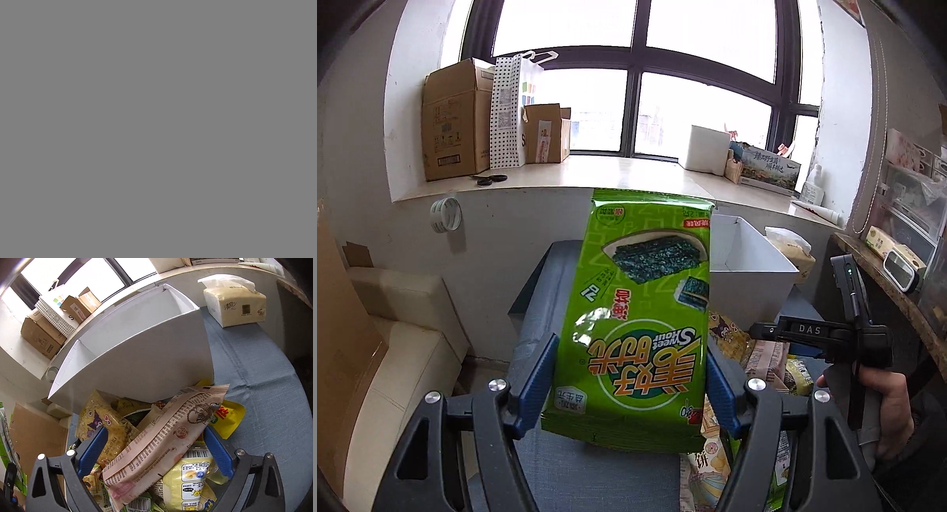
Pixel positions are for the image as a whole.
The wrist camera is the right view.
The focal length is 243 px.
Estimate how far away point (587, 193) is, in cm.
50.1
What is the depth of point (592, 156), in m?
0.890
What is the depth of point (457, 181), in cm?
54.8
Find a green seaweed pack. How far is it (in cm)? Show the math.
Position in the image: (640, 315)
Edge pixels: (565, 313), (707, 328)
Size in pixels = √((707 − 565)² + (328 − 313)²) = 143 px
Actual size ≈ 6.6 cm
Distance from the camera = focal length × actual size / size in pixels = 243 × 6.6 / 143 = 11.2 cm
